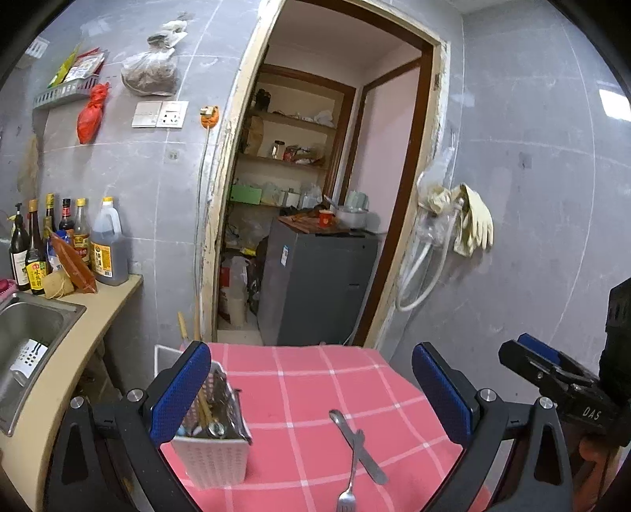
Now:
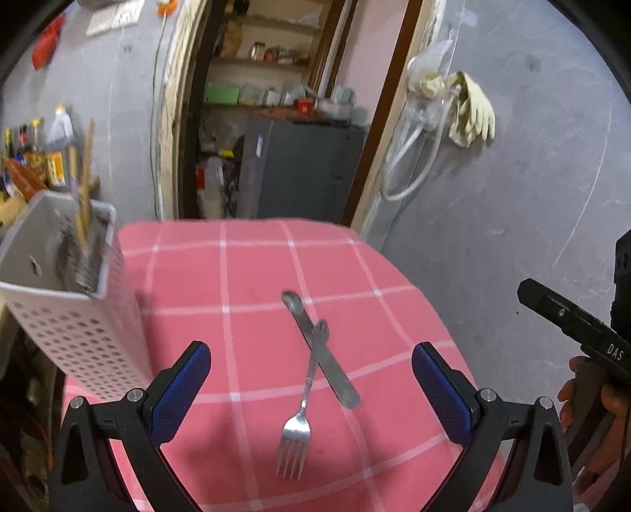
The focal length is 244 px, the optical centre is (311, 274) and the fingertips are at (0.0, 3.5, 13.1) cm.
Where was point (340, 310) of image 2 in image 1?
[372, 421]
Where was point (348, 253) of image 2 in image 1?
[374, 376]
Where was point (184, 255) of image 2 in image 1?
[251, 382]
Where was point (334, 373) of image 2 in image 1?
[369, 464]
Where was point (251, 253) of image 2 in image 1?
[303, 381]
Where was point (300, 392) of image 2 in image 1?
[347, 477]
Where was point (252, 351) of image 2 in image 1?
[312, 453]
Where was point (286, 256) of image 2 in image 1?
[330, 383]
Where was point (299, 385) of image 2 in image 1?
[347, 473]
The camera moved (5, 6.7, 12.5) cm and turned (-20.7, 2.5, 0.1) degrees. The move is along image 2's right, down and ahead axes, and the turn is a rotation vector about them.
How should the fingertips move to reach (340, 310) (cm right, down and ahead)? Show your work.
Same point in image 1: (372, 421)
Lens distortion: too large to triangulate
Estimated depth ≈ 30.3 cm
Right of the camera = (x − centre x) × depth / focal length = (340 − 311) × 30.3 / 244 = 3.6 cm
Down from the camera = (y − centre y) × depth / focal length = (310 − 274) × 30.3 / 244 = 4.5 cm
From the fingertips = (right, down, depth) − fingertips = (3.6, 4.5, 30.3) − (0.0, 3.5, 13.1) = (3.6, 1.0, 17.2) cm
Between the fingers? no
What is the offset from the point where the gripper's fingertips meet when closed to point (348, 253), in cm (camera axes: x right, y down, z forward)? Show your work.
Same point in image 1: (374, 376)
Lens distortion: too large to triangulate
Estimated depth ≈ 38.0 cm
Right of the camera = (x − centre x) × depth / focal length = (348 − 311) × 38.0 / 244 = 5.8 cm
Down from the camera = (y − centre y) × depth / focal length = (253 − 274) × 38.0 / 244 = -3.3 cm
From the fingertips = (right, down, depth) − fingertips = (5.8, -3.3, 38.0) − (0.0, 3.5, 13.1) = (5.8, -6.8, 24.9) cm
Between the fingers? no
